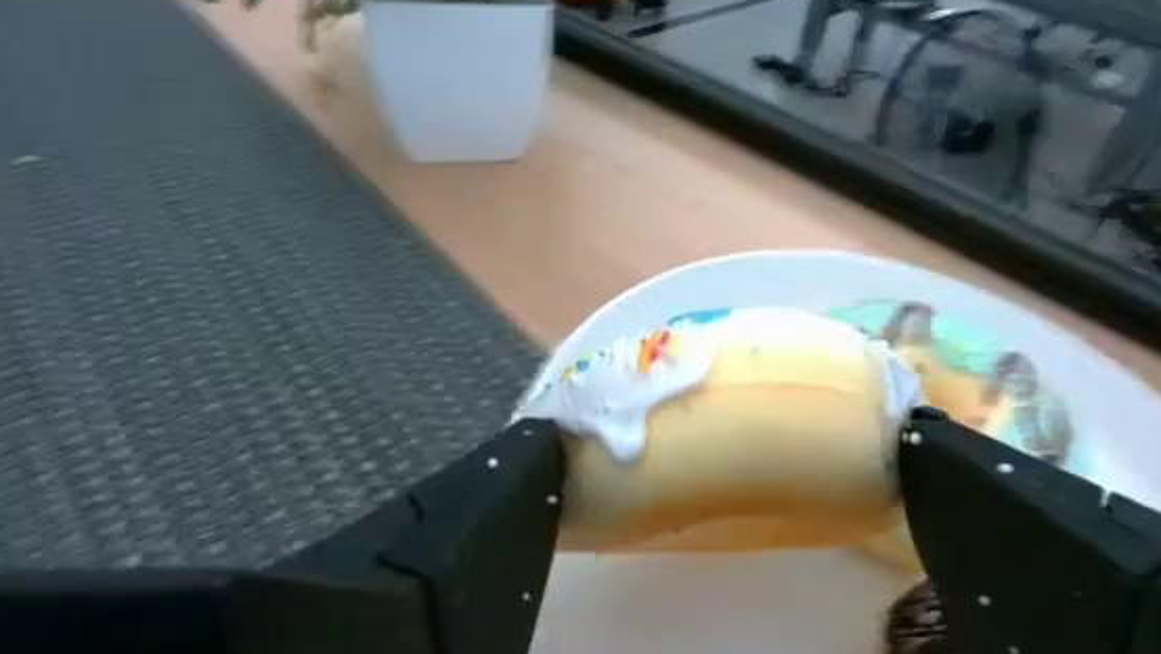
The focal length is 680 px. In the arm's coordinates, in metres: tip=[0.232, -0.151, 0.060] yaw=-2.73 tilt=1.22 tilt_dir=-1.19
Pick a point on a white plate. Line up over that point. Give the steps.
White plate: pixel (659, 621)
Spot straight below the gripper: (731, 434)
Offset right in the image ≈ -0.005 m
Offset up in the image ≈ -0.001 m
Image right, in the arm's axes = (cos(yaw), sin(yaw)) = (cos(-2.73), sin(-2.73)) = (-0.916, -0.400)
Image up, in the arm's axes = (-sin(yaw), cos(yaw)) = (0.400, -0.916)
Move = offset right × image right + offset up × image up = -0.005 × (-0.916, -0.400) + (-0.001) × (0.400, -0.916) = (0.004, 0.003) m
Target = tip + move = (0.232, -0.151) + (0.004, 0.003) = (0.236, -0.148) m
Distance to move = √(0.004² + 0.003²) = 0.005 m
Lined up to begin with (within 0.02 m)? 0.005 < 0.02, so yes
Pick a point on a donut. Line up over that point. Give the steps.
Donut: pixel (730, 416)
Spot straight below the gripper: (731, 434)
Offset right in the image ≈ -0.003 m
Offset up in the image ≈ -0.010 m (as if seen from straight overhead; perspective puts the point's pixel above the landing spot)
Image right, in the arm's axes = (cos(yaw), sin(yaw)) = (cos(-2.73), sin(-2.73)) = (-0.916, -0.400)
Image up, in the arm's axes = (-sin(yaw), cos(yaw)) = (0.400, -0.916)
Move = offset right × image right + offset up × image up = -0.003 × (-0.916, -0.400) + (-0.010) × (0.400, -0.916) = (-0.001, 0.010) m
Target = tip + move = (0.232, -0.151) + (-0.001, 0.010) = (0.231, -0.141) m
Distance to move = √((-0.001)² + 0.010²) = 0.010 m
Lined up to begin with (within 0.02 m)? 0.010 < 0.02, so yes
